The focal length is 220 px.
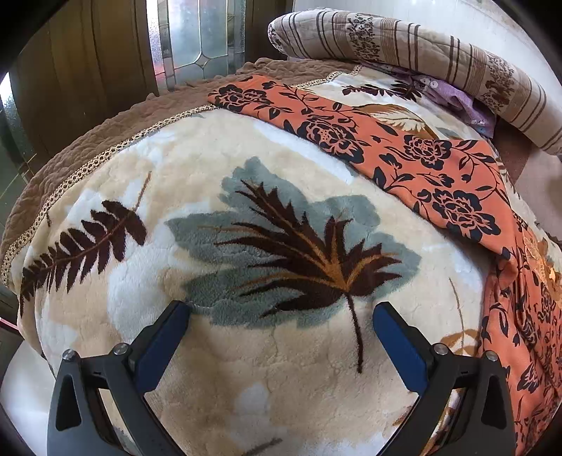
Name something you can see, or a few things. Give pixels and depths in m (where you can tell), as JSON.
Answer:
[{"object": "striped beige bolster", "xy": [420, 48]}, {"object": "orange floral-print cloth garment", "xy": [404, 153], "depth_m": 0.202}]

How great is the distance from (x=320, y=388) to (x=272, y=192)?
124 millimetres

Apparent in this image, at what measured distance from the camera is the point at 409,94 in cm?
31.8

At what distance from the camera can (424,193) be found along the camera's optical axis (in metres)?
0.163

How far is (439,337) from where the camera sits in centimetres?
10.4

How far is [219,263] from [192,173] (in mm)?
81

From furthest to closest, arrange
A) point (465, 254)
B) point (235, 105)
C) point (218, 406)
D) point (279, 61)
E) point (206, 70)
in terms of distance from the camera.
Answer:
point (206, 70)
point (279, 61)
point (235, 105)
point (465, 254)
point (218, 406)

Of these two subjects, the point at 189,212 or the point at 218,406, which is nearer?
the point at 218,406

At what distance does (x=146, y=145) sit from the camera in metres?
0.167

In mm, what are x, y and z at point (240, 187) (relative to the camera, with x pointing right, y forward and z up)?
(-28, 146, 37)

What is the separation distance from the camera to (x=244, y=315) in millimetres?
102

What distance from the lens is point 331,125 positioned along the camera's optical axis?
19.8 centimetres

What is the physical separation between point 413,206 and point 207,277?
0.164m

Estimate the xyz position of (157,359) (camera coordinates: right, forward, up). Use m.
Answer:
(-0.049, 0.067, -0.047)

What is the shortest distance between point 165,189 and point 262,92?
0.209 metres

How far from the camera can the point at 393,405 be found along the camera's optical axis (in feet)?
0.264

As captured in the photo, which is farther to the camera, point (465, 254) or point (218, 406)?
point (465, 254)

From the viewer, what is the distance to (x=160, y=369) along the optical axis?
0.067 meters
